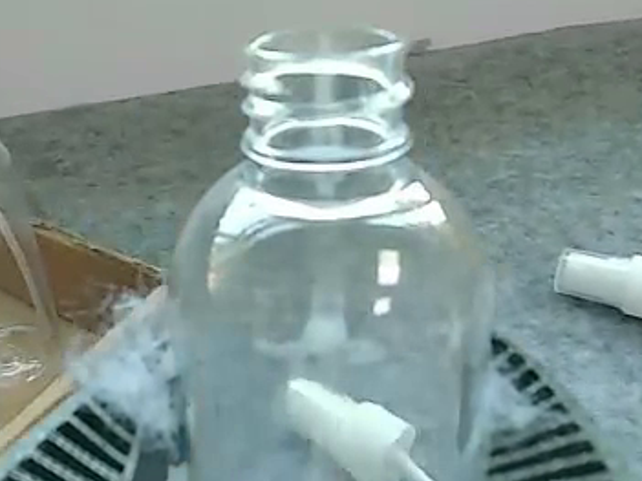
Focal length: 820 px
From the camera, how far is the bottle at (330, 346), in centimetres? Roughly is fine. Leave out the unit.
11
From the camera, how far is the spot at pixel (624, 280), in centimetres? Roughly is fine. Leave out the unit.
31
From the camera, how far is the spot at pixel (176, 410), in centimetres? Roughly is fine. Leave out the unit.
11
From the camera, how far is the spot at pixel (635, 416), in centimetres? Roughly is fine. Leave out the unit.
28
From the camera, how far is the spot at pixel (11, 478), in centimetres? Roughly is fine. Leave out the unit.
10
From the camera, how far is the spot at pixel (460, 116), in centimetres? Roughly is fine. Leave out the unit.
44
